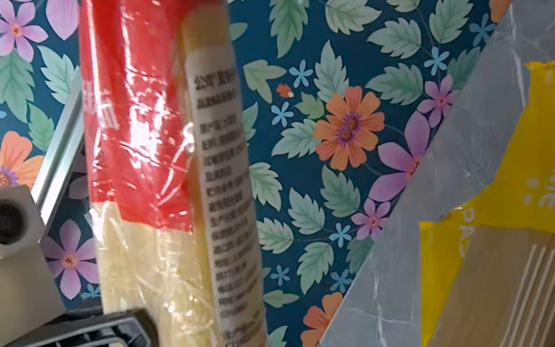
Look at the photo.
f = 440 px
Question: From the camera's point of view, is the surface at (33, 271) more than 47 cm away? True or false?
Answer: false

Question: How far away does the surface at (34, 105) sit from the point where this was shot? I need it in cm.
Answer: 50.6

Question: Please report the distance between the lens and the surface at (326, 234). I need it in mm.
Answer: 624

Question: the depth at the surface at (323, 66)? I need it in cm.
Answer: 57.5

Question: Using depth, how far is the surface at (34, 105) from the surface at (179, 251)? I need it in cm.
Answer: 45.1

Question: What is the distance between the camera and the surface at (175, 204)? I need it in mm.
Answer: 144

